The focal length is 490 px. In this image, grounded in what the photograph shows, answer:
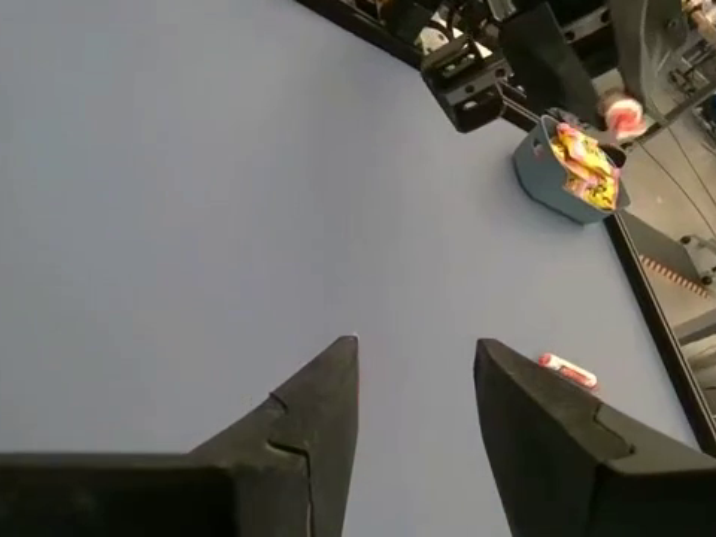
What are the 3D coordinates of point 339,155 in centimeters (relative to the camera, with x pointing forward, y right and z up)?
(42.6, -1.6, 9.9)

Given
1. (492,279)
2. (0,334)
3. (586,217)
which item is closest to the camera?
(0,334)

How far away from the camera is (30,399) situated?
218 mm

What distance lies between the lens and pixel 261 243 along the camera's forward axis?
0.331m

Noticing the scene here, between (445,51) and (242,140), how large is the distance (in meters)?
0.168

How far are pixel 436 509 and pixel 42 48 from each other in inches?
15.15

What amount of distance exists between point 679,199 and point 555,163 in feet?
13.438

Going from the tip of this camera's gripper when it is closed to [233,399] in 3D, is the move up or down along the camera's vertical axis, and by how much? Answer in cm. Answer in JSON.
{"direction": "down", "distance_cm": 5.2}

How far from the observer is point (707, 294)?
321.0 cm

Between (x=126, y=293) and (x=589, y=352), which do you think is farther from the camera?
(x=589, y=352)

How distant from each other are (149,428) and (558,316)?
398mm

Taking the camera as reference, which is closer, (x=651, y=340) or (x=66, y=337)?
(x=66, y=337)

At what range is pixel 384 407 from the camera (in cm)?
31.6

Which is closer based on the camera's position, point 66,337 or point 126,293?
point 66,337

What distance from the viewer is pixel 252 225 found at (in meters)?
0.335

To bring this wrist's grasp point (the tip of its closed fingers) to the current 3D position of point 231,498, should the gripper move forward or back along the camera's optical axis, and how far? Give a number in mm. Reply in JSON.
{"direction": "back", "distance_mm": 73}

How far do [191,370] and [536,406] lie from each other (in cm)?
22.4

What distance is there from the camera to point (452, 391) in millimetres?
358

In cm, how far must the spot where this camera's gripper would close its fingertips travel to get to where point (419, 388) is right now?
24.4

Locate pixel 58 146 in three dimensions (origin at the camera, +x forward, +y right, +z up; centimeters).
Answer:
(28.7, -17.4, 7.1)

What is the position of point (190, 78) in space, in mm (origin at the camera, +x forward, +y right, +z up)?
(374, -128, 146)

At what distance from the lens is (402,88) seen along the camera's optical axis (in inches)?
21.68

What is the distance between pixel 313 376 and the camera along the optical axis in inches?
3.25

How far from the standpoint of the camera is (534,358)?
431mm

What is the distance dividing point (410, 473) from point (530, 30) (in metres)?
0.263

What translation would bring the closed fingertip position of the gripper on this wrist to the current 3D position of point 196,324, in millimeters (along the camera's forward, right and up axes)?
(168, -106, -13)

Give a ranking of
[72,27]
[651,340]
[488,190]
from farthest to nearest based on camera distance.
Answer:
[651,340], [488,190], [72,27]
